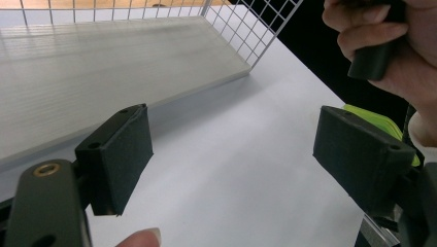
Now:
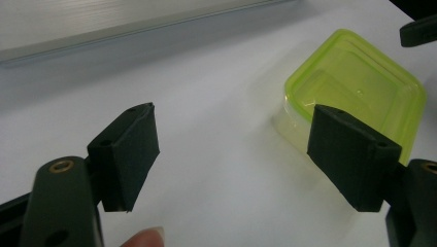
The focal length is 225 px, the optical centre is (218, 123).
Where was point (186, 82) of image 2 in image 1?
[152, 175]
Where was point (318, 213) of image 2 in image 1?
out of view
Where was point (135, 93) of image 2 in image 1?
hidden
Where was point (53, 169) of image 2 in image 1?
on the gripper
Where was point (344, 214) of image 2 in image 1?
out of view
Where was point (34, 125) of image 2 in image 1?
out of view
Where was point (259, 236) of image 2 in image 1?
out of view
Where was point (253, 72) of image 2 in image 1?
[210, 155]
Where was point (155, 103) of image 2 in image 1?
hidden
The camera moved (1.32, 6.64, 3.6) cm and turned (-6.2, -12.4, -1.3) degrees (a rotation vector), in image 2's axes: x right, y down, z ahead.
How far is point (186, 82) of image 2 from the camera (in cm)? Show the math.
Same point in image 1: (152, 175)
Lens distortion: small
Corrected for the turn = (152, 175) rotated by (6.2, 12.4, 1.3) degrees = (202, 147)
Shift in y = 147 − 82 = 65 px
Pixels from centre = 147 − 123 = 24 px
Depth = (focal length × move down − pixels from centre × move ahead) / shift = (225 × 6.64 − 24 × 3.6) / 65 = (1494 − 86.4) / 65 = 1407.6 / 65 = 21.7 cm
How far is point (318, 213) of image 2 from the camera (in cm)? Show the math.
Same point in image 1: out of view, so can't triangulate
Depth ≈ 18.7 cm
